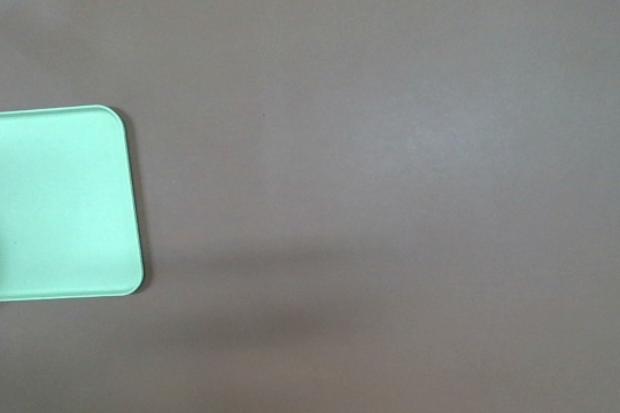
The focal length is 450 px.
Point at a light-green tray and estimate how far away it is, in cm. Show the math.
Location: (51, 232)
Edges: (44, 110), (53, 297)
Size in the image = √((53 − 44)² + (297 − 110)²) = 187 px
True size ≈ 26.8 cm
Distance = focal length × true size / size in the image = 450 × 26.8 / 187 = 64.5 cm
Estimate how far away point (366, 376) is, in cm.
65.5
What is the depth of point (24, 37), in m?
0.60
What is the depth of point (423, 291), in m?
0.63
